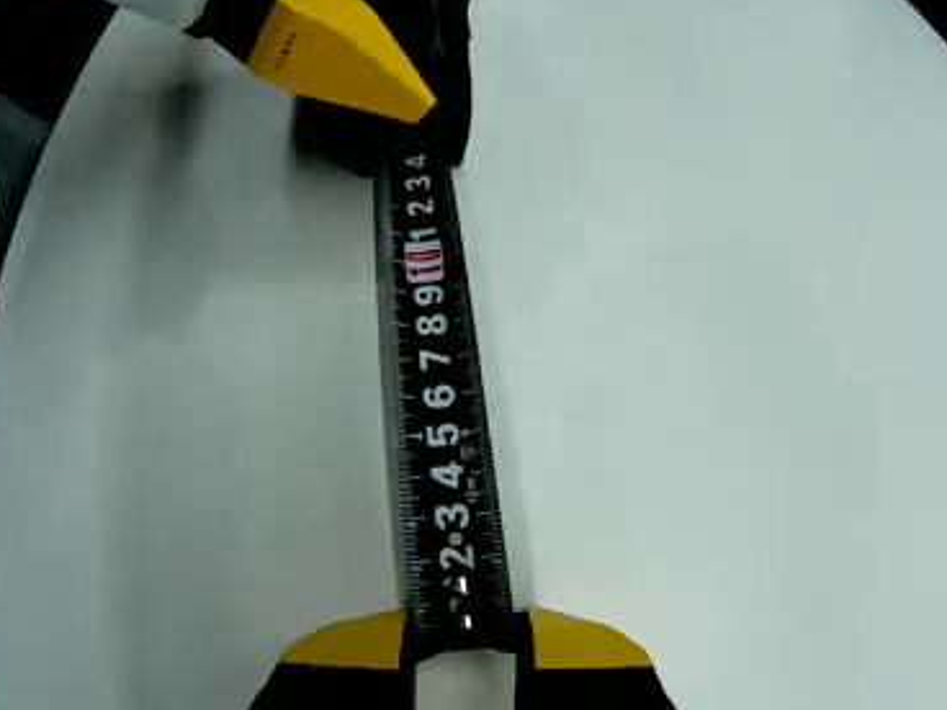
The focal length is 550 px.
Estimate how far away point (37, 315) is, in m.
0.172
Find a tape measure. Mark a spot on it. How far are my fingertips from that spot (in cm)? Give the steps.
Where the fingertips would meet: pixel (481, 592), depth: about 12.5 cm
Tape measure: pixel (446, 502), depth: about 11.5 cm
Forward = object depth - fingertip depth = 11.5 - 12.5 = -1.0 cm
Right of the fingertips: about -0.8 cm
Down from the fingertips: about -2.7 cm
Straight-line distance = sqrt(forward^2 + right^2 + down^2) = sqrt((-1.0)^2 + (-0.8)^2 + (-2.7)^2) = 3.0 cm
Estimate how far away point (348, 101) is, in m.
0.136
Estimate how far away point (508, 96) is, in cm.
19.4
